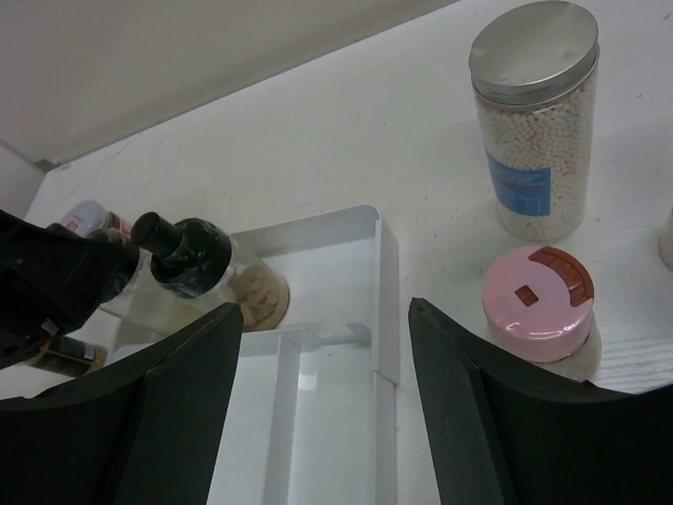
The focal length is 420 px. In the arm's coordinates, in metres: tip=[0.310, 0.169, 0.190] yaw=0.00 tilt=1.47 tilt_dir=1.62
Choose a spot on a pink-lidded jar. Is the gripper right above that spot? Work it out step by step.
Pink-lidded jar: pixel (538, 289)
Spot straight below the gripper: (442, 408)
Offset right in the image ≈ 0.073 m
Offset up in the image ≈ 0.021 m
Image right, in the arm's axes = (cos(yaw), sin(yaw)) = (cos(0.00), sin(0.00)) = (1.000, 0.000)
Image up, in the arm's axes = (-sin(yaw), cos(yaw)) = (0.000, 1.000)
Move = offset right * image right + offset up * image up = 0.073 * (1.000, 0.000) + 0.021 * (0.000, 1.000) = (0.073, 0.021) m
Goal = tip + move = (0.310, 0.169) + (0.073, 0.021) = (0.383, 0.190) m
Length of the move = sqrt(0.073^2 + 0.021^2) = 0.076 m
Lined up (within 0.02 m)? 0.076 >= 0.02, so no
